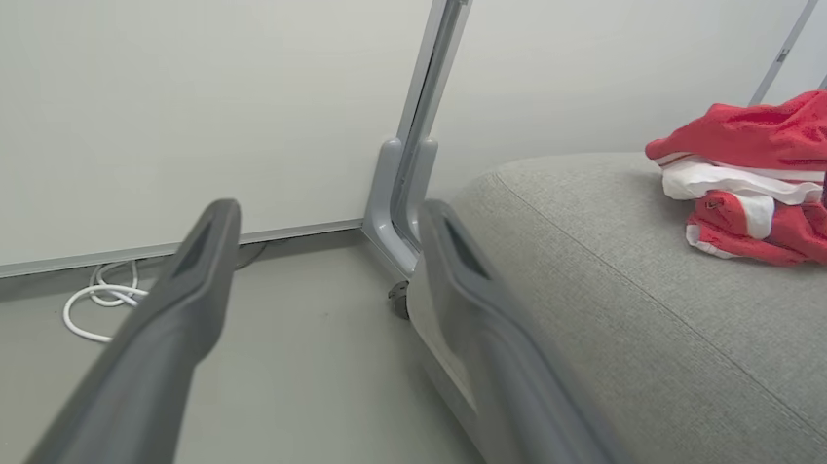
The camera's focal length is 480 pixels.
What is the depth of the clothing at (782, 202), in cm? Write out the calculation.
Physical size ≈ 13.4 cm
Edges: (769, 106), (791, 264)
Apparent size = √((791 − 769)² + (264 − 106)²) = 160 px
Distance = focal length × physical size / apparent size = 480 × 13.4 / 160 = 40.2 cm
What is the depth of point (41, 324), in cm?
64.0
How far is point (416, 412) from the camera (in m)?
0.629
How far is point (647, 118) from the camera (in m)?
1.100
